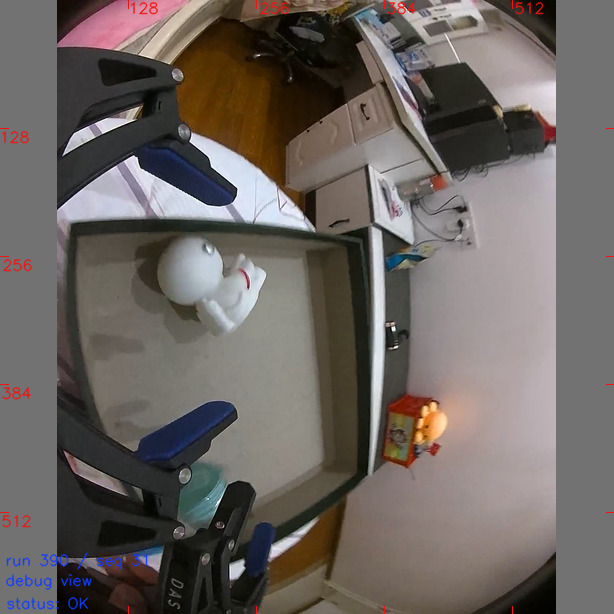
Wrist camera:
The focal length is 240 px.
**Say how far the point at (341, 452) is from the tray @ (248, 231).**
around 267 millimeters

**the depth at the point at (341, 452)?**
around 247 millimeters

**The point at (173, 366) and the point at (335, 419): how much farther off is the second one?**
around 97 millimeters

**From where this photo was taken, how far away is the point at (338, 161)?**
around 914 millimeters

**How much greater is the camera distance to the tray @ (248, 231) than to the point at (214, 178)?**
around 66 millimeters

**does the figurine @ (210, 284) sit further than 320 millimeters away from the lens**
nope

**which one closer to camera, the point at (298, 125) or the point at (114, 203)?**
the point at (114, 203)

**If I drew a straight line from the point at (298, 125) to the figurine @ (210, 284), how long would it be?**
around 1558 millimeters

